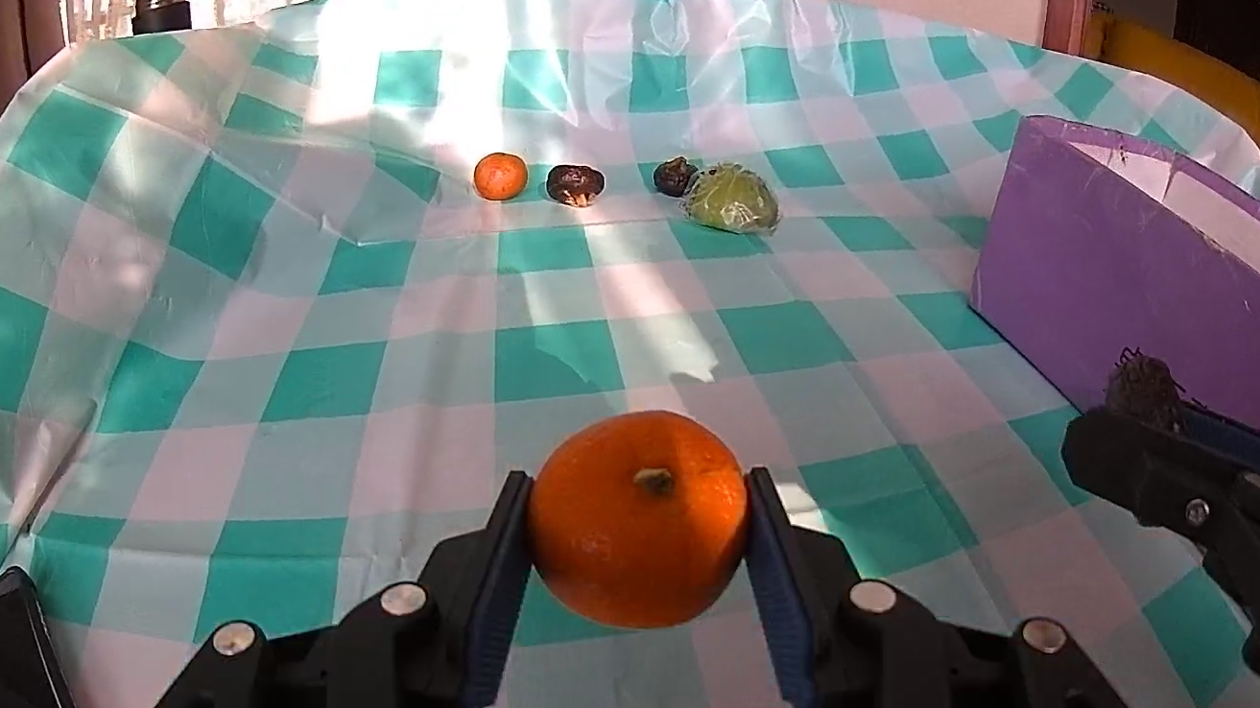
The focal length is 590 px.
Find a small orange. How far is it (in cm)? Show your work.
Location: (635, 508)
Edge pixels: (528, 519), (746, 519)
Size in pixels = 746 - 528 = 218 px
Actual size ≈ 3.9 cm
Depth = focal length * actual size / size in pixels = 590 * 3.9 / 218 = 10.6 cm
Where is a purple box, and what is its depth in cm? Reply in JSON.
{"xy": [1115, 245], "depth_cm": 19.8}
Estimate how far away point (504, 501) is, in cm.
10.4
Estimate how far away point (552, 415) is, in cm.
23.9
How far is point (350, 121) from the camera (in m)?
0.40
